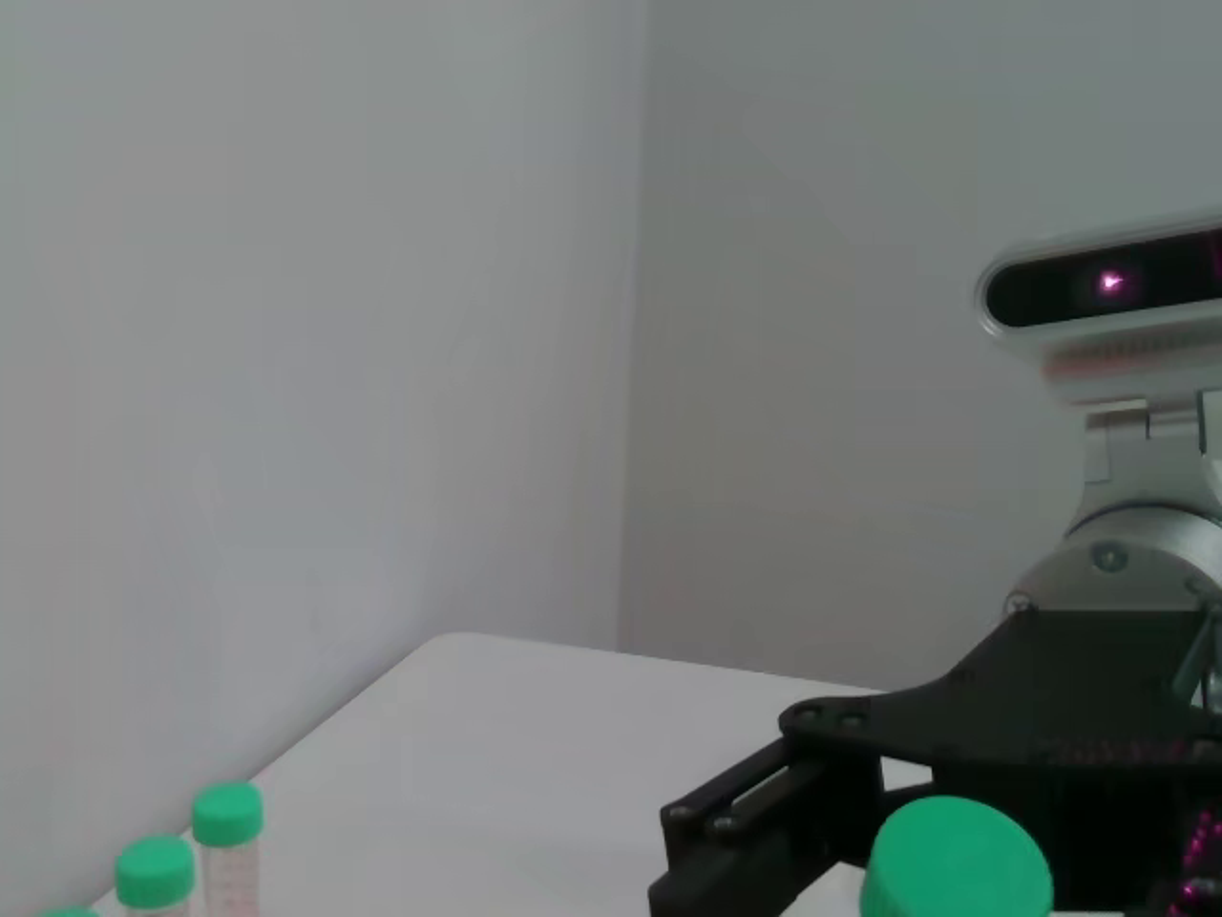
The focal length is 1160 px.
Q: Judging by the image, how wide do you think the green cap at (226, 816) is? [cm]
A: Roughly 2.0 centimetres
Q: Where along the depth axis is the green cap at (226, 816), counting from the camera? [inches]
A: Roughly 13.8 inches
